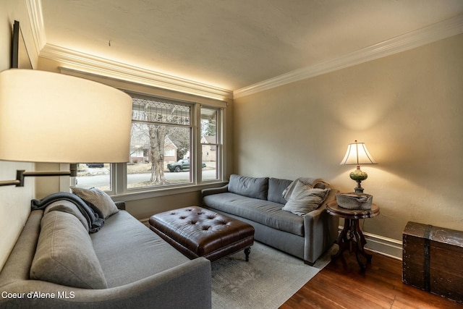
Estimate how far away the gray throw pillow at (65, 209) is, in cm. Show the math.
Edge pixels: (45, 208), (88, 226)
True size ≈ 40.3 cm
Size in pixels = √((88 − 45)² + (226 − 208)²) = 47 px
Focal length ≈ 210 px
Distance from the camera = focal length × true size / size in pixels = 210 × 40.3 / 47 = 180.1 cm
